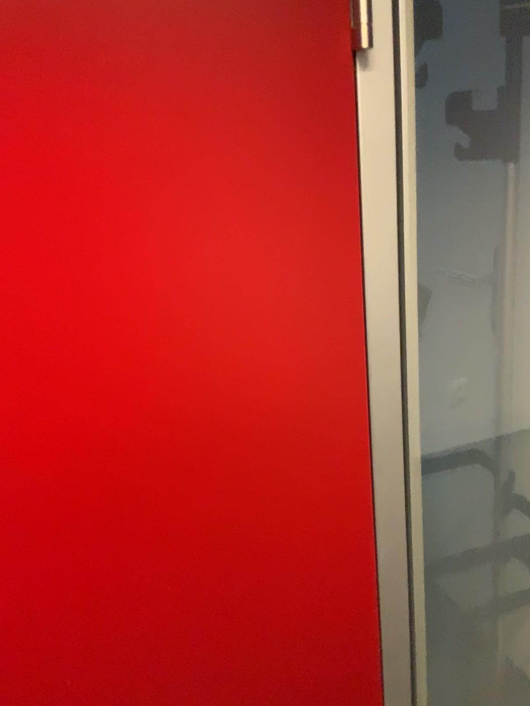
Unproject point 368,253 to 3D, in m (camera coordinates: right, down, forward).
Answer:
(0.13, -0.13, 0.89)

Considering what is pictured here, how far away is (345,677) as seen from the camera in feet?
3.51

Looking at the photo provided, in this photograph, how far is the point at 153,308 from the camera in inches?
31.9

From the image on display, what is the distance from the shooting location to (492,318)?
170 centimetres

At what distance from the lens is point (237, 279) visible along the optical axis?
0.84m

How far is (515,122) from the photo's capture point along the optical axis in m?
1.38

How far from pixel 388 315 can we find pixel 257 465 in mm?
264

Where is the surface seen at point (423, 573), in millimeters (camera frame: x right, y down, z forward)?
(490, 680, 2111)

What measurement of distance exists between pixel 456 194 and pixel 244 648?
4.03ft

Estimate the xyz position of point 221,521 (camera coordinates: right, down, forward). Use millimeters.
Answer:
(-58, 224, 920)

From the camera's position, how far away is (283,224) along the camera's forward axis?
2.74 feet

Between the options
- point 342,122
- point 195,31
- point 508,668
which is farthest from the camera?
point 508,668

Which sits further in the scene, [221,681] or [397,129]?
[221,681]

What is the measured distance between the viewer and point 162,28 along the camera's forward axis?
2.40ft

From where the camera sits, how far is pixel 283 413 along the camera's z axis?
35.7 inches

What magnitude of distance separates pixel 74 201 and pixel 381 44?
40 cm

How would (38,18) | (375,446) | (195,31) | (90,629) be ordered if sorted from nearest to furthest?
(38,18) < (195,31) < (90,629) < (375,446)

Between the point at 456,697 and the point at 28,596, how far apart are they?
81cm

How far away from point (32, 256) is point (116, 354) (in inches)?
5.7

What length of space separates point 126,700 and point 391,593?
41cm

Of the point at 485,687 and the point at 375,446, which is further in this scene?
the point at 485,687

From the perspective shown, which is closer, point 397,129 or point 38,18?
point 38,18

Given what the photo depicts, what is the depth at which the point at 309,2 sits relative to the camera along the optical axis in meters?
0.77
